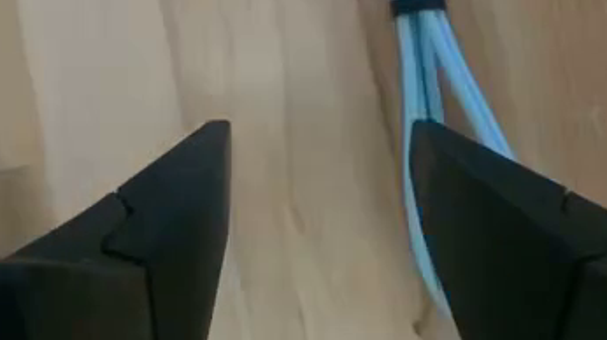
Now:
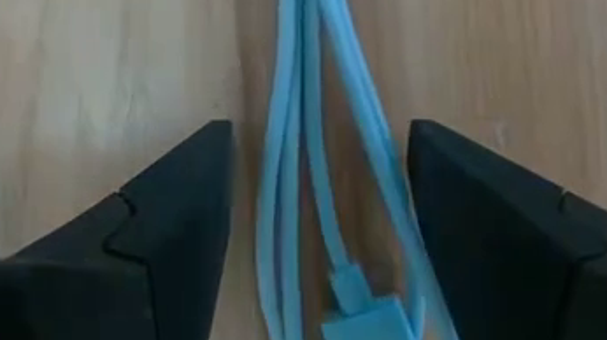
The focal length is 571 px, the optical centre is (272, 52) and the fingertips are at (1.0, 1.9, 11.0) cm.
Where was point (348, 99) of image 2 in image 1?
[465, 109]
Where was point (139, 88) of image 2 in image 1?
[302, 110]
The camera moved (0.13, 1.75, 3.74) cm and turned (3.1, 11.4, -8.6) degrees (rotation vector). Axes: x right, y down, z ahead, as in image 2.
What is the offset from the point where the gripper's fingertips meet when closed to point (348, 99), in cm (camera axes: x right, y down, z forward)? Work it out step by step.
Match in image 1: (465, 109)
Lens distortion: small
Corrected for the turn = (465, 109) rotated by (-3.1, -11.4, 8.6) degrees = (334, 156)
Parallax in y = 156 - 99 = 57 px
Pixels from centre = 156 - 52 = 104 px
Depth = (focal length · move down - pixels from centre · move ahead) / parallax = (571 · 1.75 - 104 · 3.74) / 57 = (999.25 - 388.96) / 57 = 610.29 / 57 = 10.7 cm
Right of the camera = (x - centre x) · depth / focal length = (348 - 272) · 10.7 / 571 = 1.4 cm
Down from the camera = (y - centre y) · depth / focal length = (99 - 52) · 10.7 / 571 = 0.9 cm
Offset = (right, down, depth) - fingertips = (1.4, 0.9, 10.7) - (1.0, 1.9, 11.0) = (0.4, -1.0, -0.3) cm
Between the fingers? maybe
